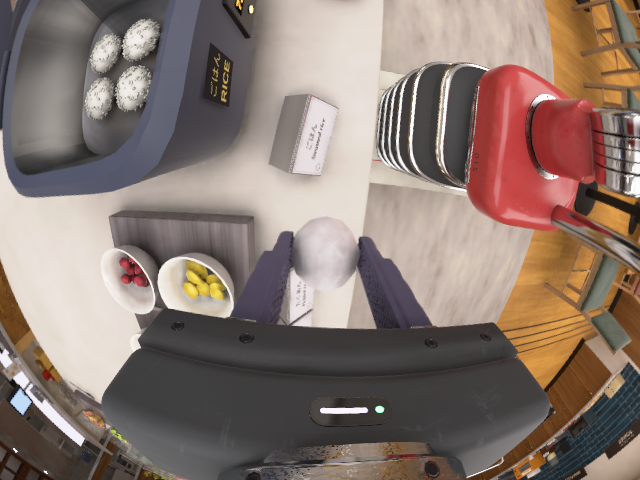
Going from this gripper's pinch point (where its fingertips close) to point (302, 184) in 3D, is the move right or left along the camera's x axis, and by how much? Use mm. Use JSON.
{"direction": "left", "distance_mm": 29}

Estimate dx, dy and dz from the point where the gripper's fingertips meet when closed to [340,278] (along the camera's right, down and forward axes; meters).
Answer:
(0.010, 0.021, -0.037)

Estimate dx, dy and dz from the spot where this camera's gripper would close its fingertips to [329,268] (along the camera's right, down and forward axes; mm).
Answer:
(2, 14, -41)

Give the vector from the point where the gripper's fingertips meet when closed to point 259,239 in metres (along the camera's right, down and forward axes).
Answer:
(-0.098, -0.007, 0.165)

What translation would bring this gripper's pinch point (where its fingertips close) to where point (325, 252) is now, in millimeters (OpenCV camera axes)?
(-1, 3, -41)

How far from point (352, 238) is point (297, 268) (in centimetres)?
4.6

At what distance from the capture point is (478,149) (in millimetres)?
383

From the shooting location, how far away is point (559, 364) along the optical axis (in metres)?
2.033

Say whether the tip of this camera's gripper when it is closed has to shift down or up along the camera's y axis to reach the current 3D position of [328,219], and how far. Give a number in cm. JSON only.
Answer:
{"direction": "up", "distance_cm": 2.1}

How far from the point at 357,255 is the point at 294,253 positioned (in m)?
0.048

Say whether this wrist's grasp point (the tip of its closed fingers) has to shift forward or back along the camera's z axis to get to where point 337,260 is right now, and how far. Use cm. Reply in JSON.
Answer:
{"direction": "back", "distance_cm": 4.1}

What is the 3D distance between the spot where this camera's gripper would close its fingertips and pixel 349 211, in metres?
0.161

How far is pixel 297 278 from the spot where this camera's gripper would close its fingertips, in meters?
0.161

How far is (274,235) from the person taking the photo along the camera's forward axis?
37.1 cm

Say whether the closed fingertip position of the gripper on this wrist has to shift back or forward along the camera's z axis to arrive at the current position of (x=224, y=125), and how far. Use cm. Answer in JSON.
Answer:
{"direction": "forward", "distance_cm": 2.2}

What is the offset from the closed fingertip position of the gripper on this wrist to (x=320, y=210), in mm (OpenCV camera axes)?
(-4, -49, 149)

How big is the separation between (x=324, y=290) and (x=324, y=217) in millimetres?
54

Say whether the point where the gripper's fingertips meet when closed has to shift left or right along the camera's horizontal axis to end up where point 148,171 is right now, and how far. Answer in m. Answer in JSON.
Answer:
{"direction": "left", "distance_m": 0.132}

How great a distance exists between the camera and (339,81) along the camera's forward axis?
287 mm

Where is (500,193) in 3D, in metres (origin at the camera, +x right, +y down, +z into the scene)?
(0.329, -0.085, 0.360)
